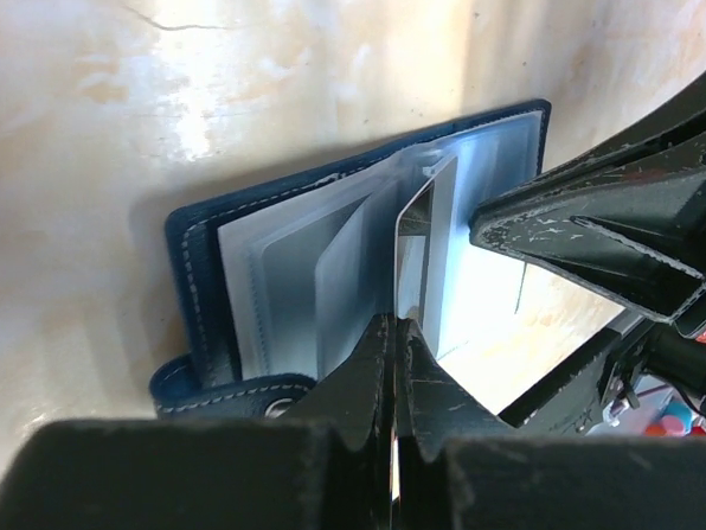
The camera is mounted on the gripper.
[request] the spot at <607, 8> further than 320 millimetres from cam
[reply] No
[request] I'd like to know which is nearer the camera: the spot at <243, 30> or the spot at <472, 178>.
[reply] It's the spot at <243, 30>.
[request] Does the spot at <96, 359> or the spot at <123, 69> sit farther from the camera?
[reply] Probably the spot at <96, 359>.
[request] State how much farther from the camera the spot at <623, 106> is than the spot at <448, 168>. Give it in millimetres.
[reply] Roughly 81 millimetres.
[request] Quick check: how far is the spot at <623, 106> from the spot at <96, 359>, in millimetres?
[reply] Around 257 millimetres.
